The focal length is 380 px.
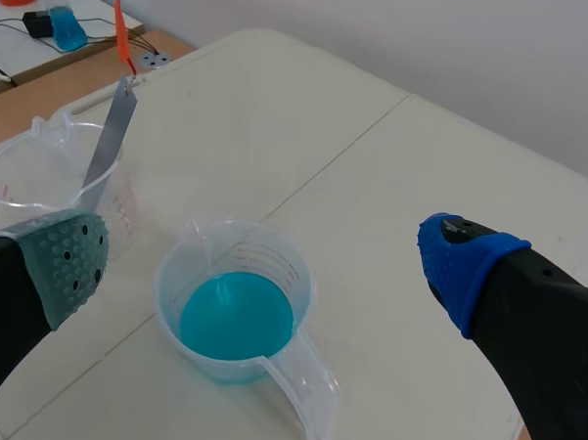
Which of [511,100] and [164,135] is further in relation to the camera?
[511,100]

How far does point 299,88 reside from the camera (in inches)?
19.57

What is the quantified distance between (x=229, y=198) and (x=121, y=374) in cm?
17.8

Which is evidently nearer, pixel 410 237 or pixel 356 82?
pixel 410 237

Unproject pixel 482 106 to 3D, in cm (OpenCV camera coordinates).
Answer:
(29.5, -17.8, 58.9)

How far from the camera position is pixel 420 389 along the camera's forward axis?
0.280m

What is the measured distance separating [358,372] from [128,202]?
22.4cm

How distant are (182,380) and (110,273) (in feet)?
0.371

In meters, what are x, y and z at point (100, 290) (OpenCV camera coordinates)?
(-0.157, 0.058, 0.311)

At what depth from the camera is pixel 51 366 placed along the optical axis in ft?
0.898

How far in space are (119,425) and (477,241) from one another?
26.4 cm

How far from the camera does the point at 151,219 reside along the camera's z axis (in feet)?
1.172

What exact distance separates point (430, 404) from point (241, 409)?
136 millimetres

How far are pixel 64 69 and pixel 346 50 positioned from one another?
0.643m

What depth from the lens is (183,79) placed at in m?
0.492

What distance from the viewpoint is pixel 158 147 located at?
1.364ft

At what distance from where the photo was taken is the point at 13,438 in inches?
9.69

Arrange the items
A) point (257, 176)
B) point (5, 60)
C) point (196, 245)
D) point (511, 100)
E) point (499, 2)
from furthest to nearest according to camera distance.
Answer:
point (5, 60)
point (511, 100)
point (499, 2)
point (257, 176)
point (196, 245)

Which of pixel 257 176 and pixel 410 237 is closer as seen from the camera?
pixel 410 237

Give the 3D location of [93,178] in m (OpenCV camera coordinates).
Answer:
(-0.153, -0.032, 0.291)

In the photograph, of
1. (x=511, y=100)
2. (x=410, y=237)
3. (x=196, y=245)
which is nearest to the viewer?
(x=196, y=245)

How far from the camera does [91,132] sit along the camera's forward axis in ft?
1.007

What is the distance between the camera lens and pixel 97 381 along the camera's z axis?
0.269 metres
